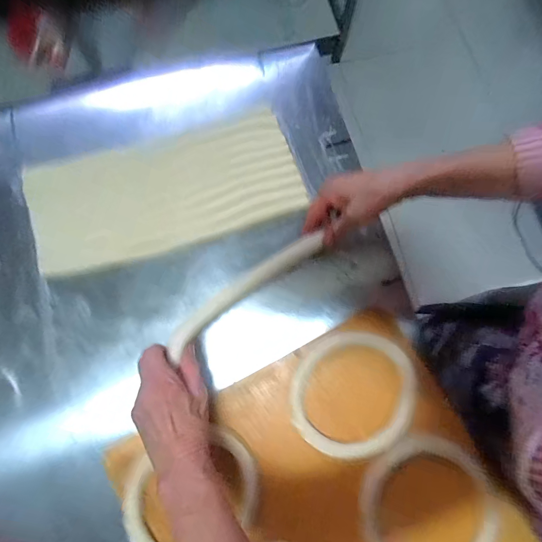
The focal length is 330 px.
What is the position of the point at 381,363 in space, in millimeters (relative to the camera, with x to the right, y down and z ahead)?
(151, 126, 459)

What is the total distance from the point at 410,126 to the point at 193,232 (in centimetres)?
50.4

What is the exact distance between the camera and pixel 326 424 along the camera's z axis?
0.436m

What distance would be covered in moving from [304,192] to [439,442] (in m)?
0.383

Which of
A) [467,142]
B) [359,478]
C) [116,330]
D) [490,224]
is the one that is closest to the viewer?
[359,478]

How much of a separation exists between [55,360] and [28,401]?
60 millimetres

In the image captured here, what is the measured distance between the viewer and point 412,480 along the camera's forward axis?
0.465 metres

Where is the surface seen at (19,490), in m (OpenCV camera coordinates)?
(-0.319, 0.278, 0.425)

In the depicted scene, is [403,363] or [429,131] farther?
[429,131]

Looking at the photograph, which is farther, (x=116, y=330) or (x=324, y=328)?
(x=324, y=328)

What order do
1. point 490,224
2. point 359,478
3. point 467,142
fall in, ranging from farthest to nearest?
point 467,142
point 490,224
point 359,478

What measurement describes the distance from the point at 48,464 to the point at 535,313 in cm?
57.6

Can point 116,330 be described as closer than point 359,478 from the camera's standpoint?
No

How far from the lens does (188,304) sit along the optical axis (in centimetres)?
48.4

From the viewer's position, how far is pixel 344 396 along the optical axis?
1.474 ft

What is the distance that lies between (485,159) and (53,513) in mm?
661

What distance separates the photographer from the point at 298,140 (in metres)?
0.522

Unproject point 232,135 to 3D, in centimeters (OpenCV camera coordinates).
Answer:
(-6.0, -20.9, 51.7)

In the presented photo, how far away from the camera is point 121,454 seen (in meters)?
0.442

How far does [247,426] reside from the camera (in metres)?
0.434

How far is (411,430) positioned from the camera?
17.32 inches

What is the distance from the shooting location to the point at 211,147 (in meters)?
0.516

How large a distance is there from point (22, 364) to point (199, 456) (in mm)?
304
